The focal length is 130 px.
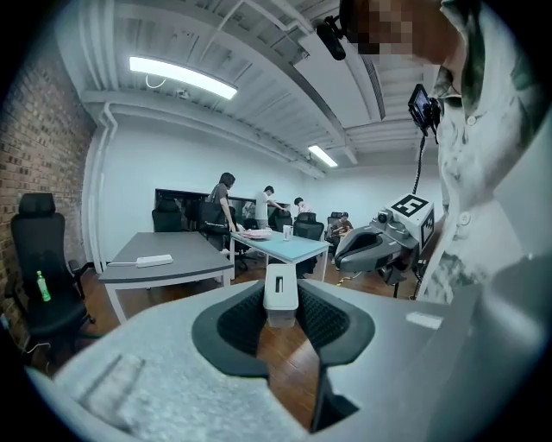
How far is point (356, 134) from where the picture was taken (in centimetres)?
230.2

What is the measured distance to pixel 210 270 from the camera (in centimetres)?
69.6

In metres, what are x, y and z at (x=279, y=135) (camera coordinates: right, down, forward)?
(0.048, -1.912, 2.665)

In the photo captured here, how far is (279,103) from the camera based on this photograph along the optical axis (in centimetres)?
171.0

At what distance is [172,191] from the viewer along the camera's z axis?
1850 millimetres

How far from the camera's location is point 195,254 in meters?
0.863

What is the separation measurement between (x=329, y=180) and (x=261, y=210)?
8.269 feet

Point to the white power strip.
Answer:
(153, 260)

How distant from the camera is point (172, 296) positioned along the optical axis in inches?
50.21

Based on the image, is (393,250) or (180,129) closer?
(393,250)

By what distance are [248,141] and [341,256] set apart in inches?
110.20

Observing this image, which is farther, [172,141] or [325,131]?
[325,131]

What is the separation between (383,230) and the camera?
7.90 inches

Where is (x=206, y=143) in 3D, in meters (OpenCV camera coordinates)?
(-1.389, -1.487, 2.178)

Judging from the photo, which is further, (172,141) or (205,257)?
(172,141)

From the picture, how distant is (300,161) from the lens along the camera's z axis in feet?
10.961

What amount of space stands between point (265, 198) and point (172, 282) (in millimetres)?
2453

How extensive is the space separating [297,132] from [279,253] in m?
2.619
